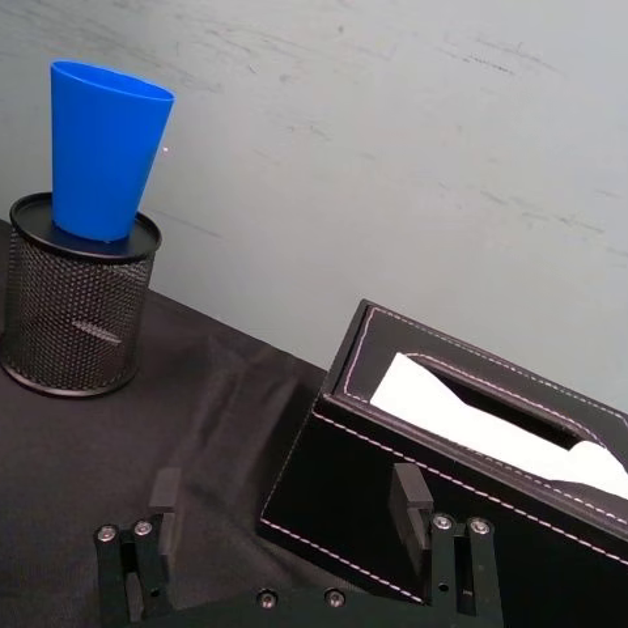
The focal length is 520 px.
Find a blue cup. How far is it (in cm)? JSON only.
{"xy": [109, 114], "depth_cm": 24.4}
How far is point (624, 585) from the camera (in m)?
0.21
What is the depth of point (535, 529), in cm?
21.0
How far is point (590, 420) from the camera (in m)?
0.28
